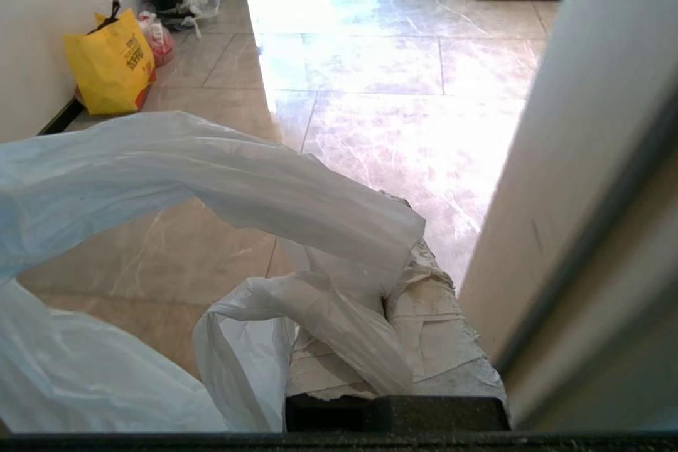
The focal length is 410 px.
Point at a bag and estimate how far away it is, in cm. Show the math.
Pixel: (109, 54)
Endpoints: (74, 75), (149, 47)
Size in pixels = √((149 − 74)² + (75 − 47)²) = 80 px
True size ≈ 25.1 cm
Depth = focal length × true size ÷ size in pixels = 410 × 25.1 ÷ 80 = 128.6 cm
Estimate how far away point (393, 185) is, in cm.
105.3
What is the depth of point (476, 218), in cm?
96.8
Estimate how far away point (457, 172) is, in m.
1.075
